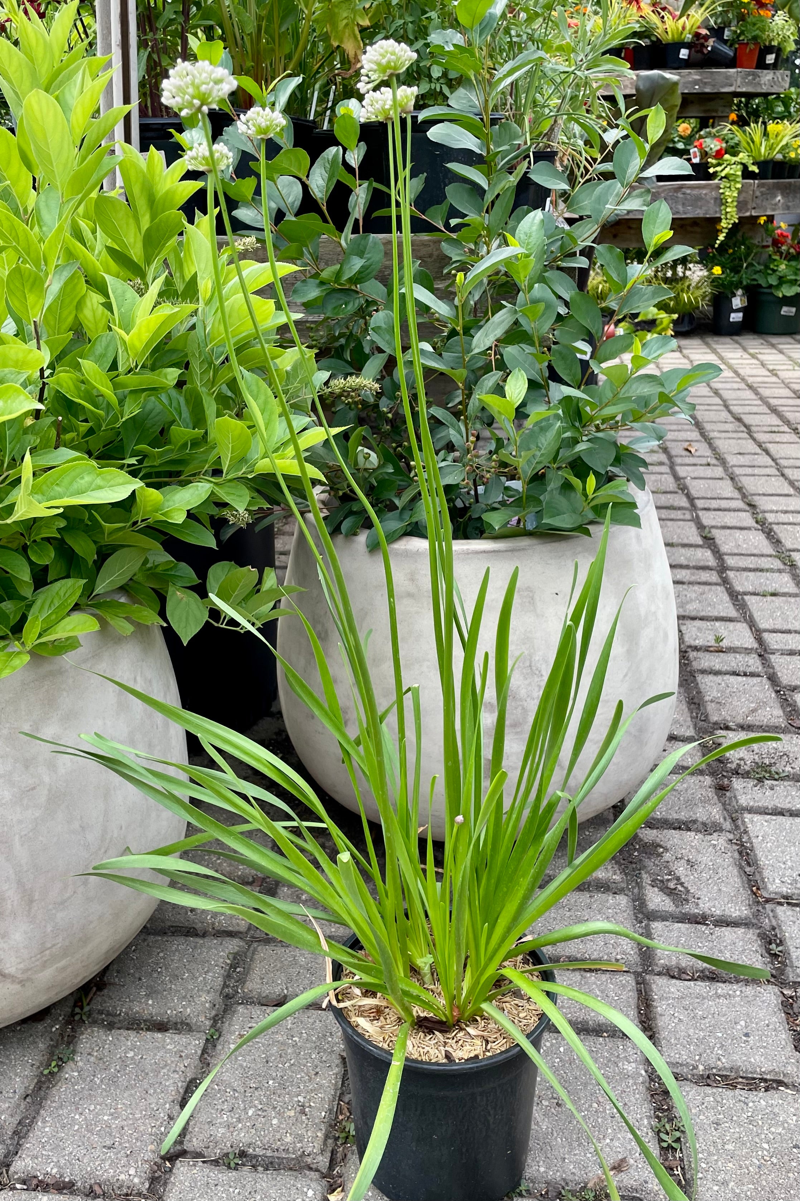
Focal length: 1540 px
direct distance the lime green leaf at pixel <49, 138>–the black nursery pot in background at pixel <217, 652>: 0.81 metres
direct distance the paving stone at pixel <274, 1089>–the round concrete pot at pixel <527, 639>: 0.51 metres
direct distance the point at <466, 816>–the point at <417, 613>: 0.37 metres
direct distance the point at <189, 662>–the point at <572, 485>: 0.61 metres
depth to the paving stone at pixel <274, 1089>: 1.46 metres
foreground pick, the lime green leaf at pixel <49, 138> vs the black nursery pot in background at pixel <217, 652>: The lime green leaf
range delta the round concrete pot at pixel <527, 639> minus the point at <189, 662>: -0.36 metres
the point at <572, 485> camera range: 1.61 metres
